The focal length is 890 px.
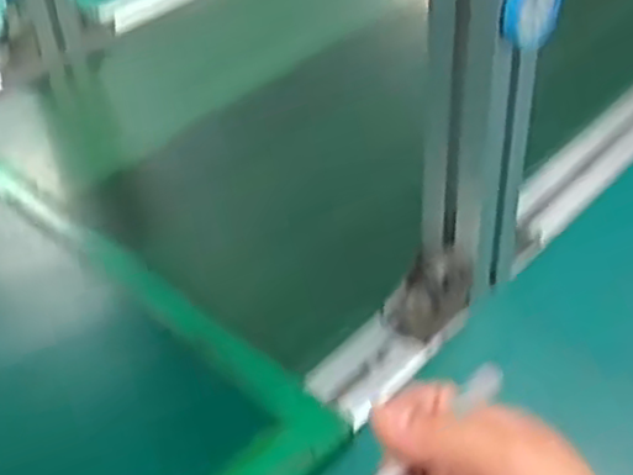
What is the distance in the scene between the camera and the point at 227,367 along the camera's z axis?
0.497 metres

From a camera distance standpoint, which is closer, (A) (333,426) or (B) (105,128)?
(A) (333,426)

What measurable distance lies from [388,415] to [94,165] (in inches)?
19.79

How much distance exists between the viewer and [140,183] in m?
0.767

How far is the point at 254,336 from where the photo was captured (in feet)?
2.504

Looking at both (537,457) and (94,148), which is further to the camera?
(94,148)

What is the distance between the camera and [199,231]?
0.762 m

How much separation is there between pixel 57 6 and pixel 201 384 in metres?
0.394

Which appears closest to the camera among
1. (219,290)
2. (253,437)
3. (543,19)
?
(543,19)

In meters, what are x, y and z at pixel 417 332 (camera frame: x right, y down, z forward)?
(0.059, 0.055, 0.518)

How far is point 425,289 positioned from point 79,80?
416 mm

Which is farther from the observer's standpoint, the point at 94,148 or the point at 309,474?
the point at 94,148

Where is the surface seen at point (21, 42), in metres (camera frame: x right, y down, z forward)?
(-0.244, -0.162, 0.734)

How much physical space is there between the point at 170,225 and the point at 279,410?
0.337m

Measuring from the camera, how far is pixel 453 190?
48.3 centimetres

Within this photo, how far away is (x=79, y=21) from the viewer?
762mm

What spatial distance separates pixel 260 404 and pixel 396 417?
0.424ft

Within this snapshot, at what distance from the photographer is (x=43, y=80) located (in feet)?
2.454

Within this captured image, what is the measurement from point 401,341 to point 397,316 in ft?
0.047

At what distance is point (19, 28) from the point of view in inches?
28.84

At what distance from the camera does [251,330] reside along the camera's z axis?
2.499ft

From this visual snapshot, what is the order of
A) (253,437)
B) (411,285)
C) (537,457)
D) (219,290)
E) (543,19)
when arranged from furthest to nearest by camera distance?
(219,290) → (411,285) → (253,437) → (543,19) → (537,457)

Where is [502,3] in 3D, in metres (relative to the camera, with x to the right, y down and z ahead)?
(0.084, -0.106, 0.394)
